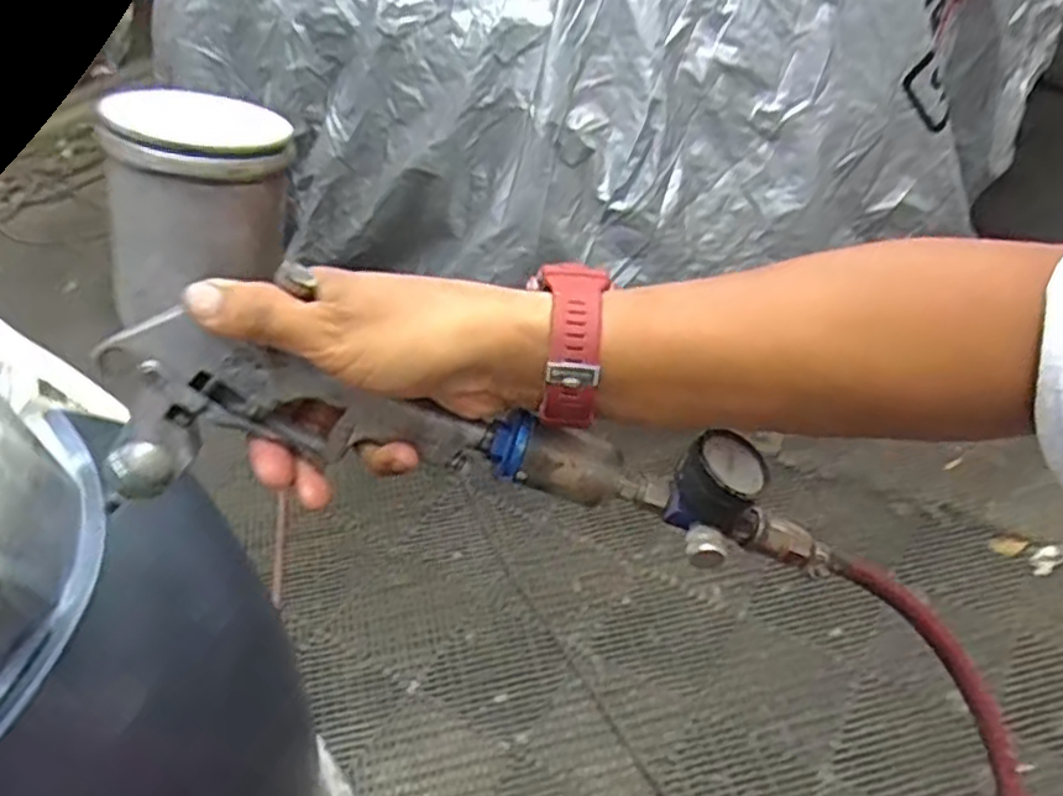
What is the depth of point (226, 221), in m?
0.329
